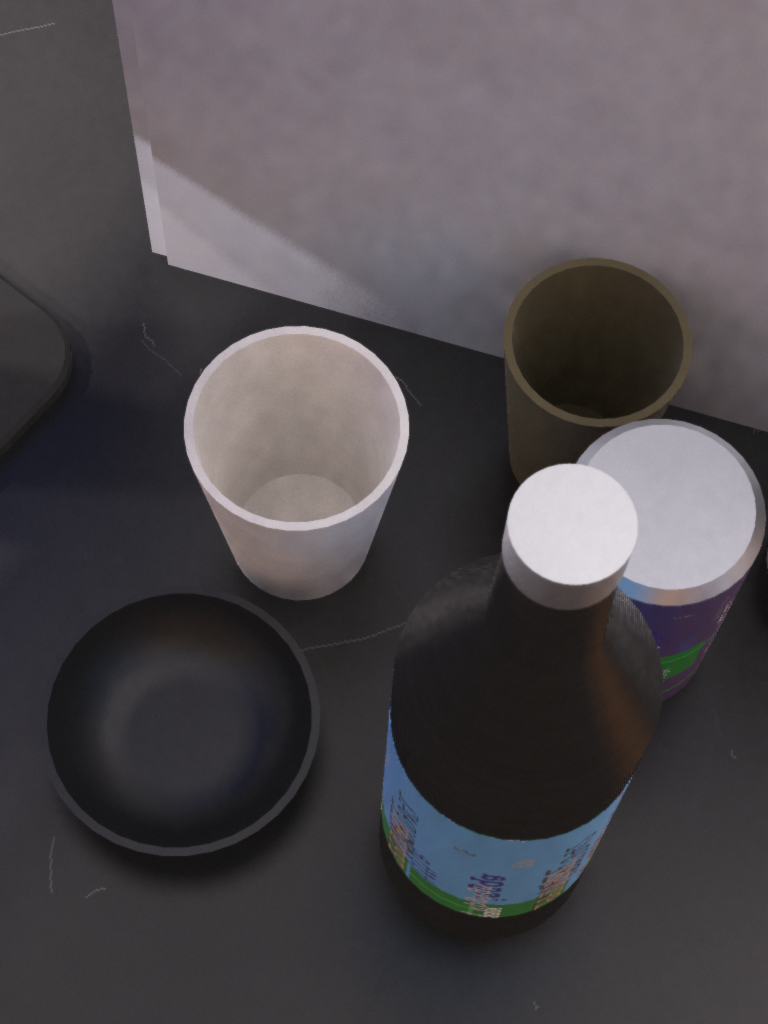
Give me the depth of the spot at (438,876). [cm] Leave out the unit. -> 67.2
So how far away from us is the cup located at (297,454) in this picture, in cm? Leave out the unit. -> 79.0
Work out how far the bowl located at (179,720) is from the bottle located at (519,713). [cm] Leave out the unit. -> 25.0
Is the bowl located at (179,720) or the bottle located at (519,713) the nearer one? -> bottle
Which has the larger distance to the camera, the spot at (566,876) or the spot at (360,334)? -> spot at (360,334)
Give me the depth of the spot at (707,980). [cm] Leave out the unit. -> 73.7
